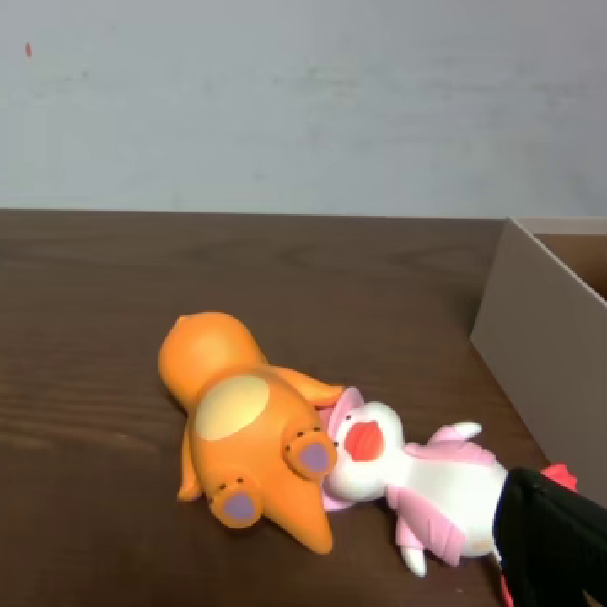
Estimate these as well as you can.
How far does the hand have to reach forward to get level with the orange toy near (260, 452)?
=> 120 millimeters
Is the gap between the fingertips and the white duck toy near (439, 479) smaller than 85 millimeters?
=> no
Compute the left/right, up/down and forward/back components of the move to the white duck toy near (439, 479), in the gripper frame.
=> 99 millimeters right, 115 millimeters down and 123 millimeters forward
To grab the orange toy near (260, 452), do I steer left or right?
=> right
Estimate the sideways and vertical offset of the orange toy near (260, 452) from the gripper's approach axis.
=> 14 millimeters right and 95 millimeters down
